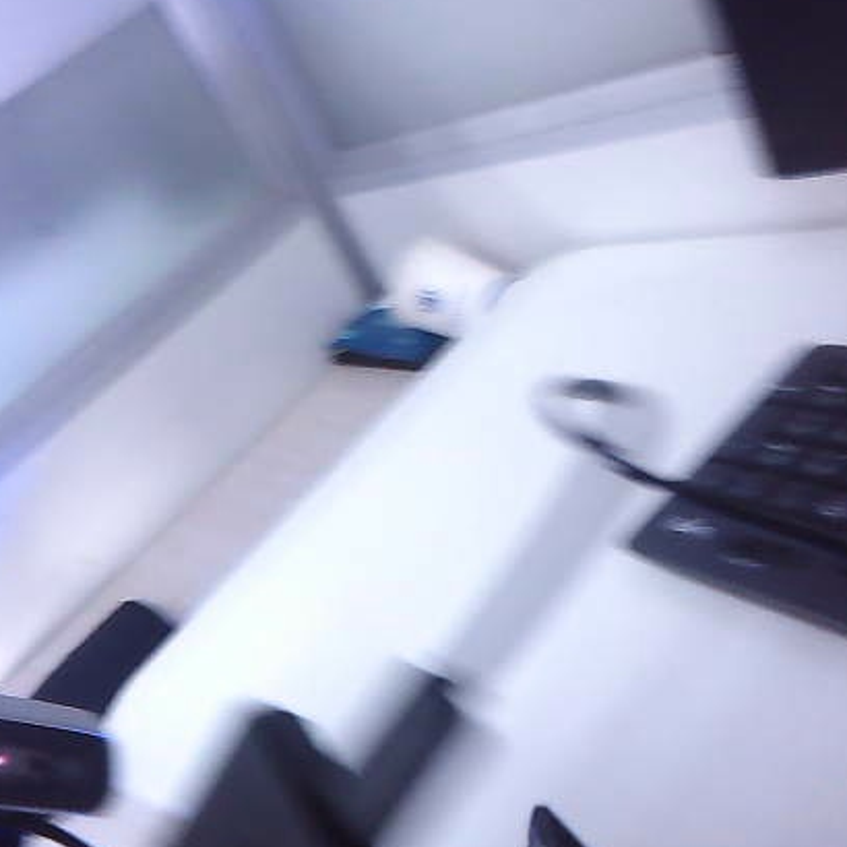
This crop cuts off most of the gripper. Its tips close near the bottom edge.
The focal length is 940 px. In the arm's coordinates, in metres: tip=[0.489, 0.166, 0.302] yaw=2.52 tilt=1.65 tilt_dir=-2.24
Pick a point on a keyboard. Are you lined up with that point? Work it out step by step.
Keyboard: pixel (835, 455)
Spot straight below the gripper: below the picture
Error right in the picture ≈ 0.149 m
Error up in the picture ≈ 0.264 m
Picture right, in the arm's axes = (cos(yaw), sin(yaw)) = (cos(2.52), sin(2.52)) = (-0.813, 0.582)
Picture up, in the arm's axes = (-sin(yaw), cos(yaw)) = (-0.582, -0.813)
Move = error right * picture right + error up * picture up = 0.149 * (-0.813, 0.582) + 0.264 * (-0.582, -0.813) = (-0.275, -0.128) m
Goal = tip + move = (0.489, 0.166) + (-0.275, -0.128) = (0.214, 0.038) m
Distance to move = sqrt((-0.275)^2 + (-0.128)^2) = 0.303 m
Lined up (within 0.02 m)? 0.303 >= 0.02, so no
